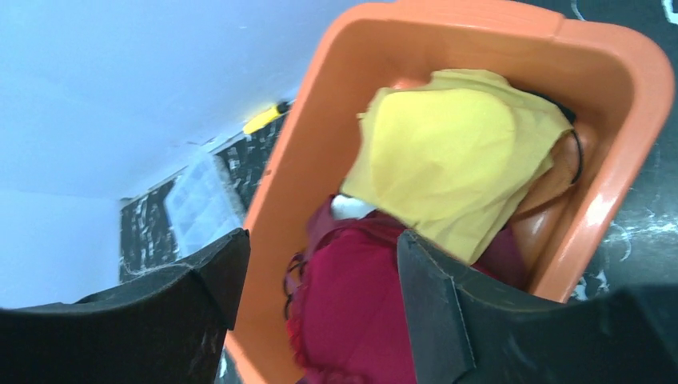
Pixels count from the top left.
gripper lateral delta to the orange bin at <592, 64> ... right: 17.0 cm
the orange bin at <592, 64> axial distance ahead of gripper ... 11.9 cm
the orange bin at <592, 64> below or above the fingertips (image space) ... above
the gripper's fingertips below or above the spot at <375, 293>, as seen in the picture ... above
